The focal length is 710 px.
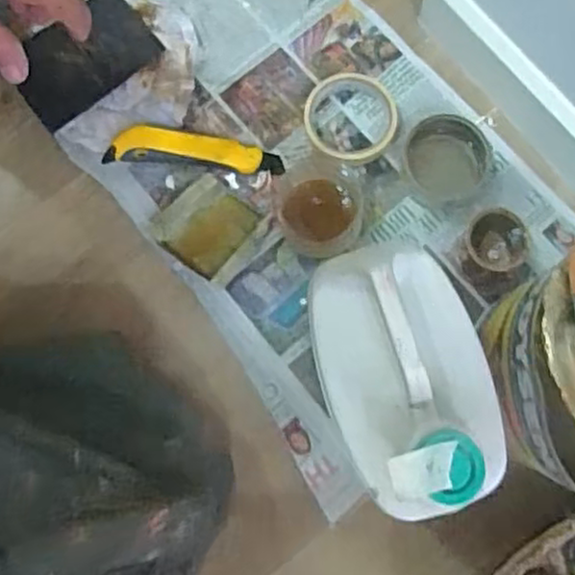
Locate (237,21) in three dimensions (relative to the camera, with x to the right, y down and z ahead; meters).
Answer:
(-0.053, -0.277, 0.708)

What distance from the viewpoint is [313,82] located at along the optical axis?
68.8 centimetres

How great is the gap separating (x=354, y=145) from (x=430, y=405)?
31.8 cm

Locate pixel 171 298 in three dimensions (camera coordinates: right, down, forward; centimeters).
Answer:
(-10.7, 0.7, 67.5)

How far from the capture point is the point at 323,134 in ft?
2.233

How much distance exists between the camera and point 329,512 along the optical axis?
25.14 inches

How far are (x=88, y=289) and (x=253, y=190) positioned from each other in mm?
179

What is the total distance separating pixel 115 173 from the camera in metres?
0.689

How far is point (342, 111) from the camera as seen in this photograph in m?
0.688

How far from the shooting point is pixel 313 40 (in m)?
0.703

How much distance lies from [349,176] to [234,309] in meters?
0.164

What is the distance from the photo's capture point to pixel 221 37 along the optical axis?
0.706 metres

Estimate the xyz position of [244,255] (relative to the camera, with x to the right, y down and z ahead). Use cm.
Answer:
(-4.0, -3.2, 67.3)

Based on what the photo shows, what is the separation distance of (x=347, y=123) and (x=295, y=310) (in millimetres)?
191

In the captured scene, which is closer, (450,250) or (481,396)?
(481,396)

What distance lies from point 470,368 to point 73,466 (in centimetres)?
26.9

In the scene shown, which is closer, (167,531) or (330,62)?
(167,531)

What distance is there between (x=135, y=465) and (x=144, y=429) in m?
0.032

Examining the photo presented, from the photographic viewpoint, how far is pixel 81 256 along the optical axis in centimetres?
68.5

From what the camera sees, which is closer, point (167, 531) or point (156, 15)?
point (167, 531)

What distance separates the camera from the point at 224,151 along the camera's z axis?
668 millimetres
